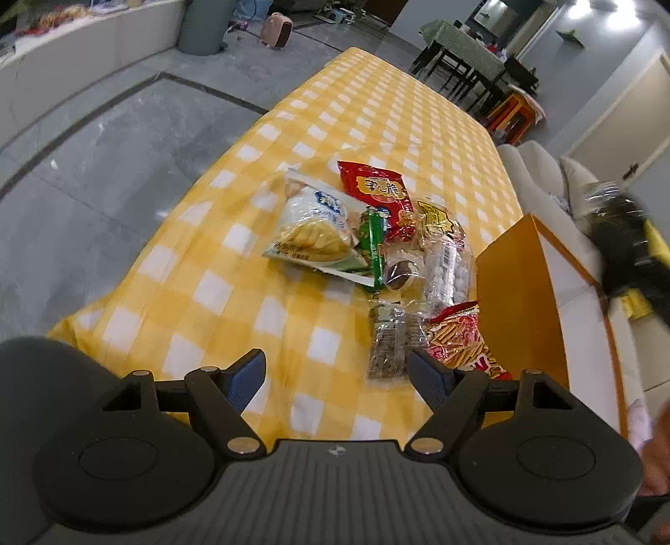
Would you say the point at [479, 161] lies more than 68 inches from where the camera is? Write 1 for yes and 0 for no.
0
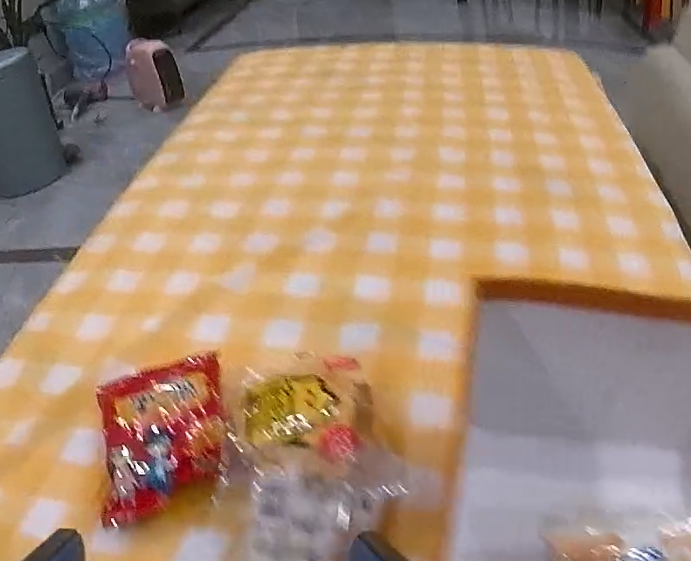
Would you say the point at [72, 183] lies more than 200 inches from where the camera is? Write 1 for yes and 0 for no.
0
